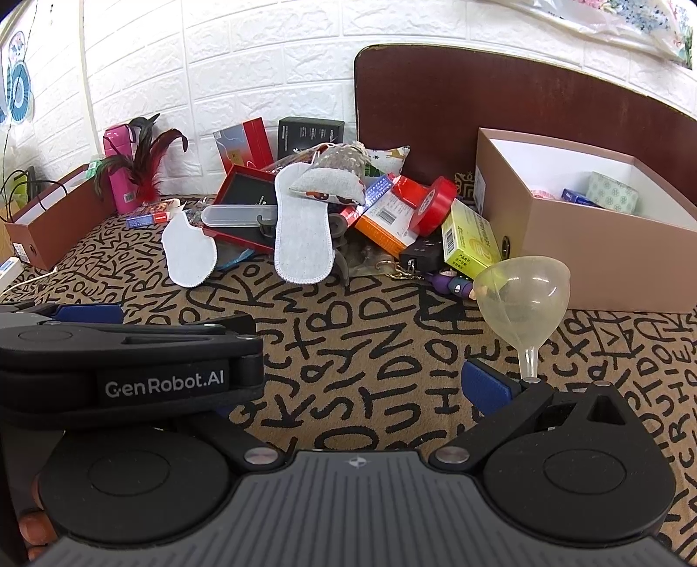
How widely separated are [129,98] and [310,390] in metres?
0.719

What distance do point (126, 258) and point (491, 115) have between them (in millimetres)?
613

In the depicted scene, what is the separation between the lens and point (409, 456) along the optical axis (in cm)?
5.8

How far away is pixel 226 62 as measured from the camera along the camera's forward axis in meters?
0.451

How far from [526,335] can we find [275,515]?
24.3cm

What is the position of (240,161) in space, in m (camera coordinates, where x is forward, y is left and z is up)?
(0.503, 0.199, 0.206)

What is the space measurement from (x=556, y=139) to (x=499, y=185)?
20.9 cm

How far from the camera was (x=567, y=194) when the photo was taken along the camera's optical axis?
17.55 inches

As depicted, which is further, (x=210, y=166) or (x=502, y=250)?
(x=210, y=166)

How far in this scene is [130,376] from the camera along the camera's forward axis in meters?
0.061

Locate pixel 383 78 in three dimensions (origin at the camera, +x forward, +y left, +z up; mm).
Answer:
(430, -39, 314)

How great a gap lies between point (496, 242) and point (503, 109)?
0.241 metres

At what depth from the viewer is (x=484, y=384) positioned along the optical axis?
0.111 meters

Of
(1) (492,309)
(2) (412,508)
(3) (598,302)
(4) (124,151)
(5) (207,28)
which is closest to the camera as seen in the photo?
(2) (412,508)

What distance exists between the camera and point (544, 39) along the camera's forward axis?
1.125ft

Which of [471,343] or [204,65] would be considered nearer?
[471,343]

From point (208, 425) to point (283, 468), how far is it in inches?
1.07

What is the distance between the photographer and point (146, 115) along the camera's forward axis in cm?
52.3

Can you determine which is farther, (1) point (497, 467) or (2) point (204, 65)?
(2) point (204, 65)

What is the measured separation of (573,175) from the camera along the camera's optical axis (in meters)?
0.436

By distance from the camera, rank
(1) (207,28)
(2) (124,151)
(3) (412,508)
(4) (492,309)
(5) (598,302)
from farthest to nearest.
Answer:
(2) (124,151) → (1) (207,28) → (5) (598,302) → (4) (492,309) → (3) (412,508)

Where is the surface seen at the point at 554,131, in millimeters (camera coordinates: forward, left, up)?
(413, -317, 244)

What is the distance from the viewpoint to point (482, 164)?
41.3 centimetres
